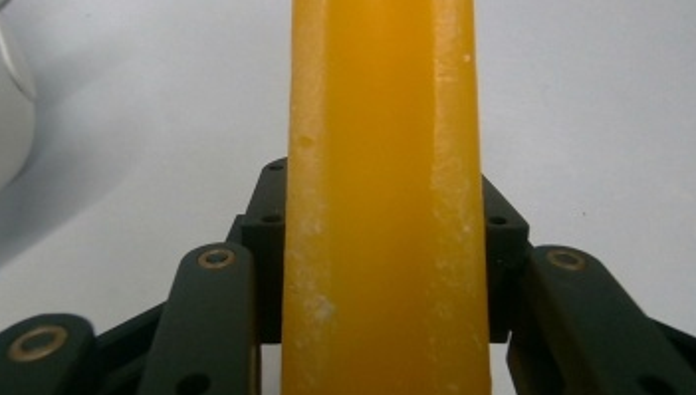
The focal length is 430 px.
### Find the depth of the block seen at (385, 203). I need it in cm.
7 cm

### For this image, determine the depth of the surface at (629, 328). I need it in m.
0.06 m

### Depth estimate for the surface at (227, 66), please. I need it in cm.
20 cm

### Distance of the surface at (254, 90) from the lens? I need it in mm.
195 mm

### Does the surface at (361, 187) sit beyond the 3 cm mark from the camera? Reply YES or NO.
YES

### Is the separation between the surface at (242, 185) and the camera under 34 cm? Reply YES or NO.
YES

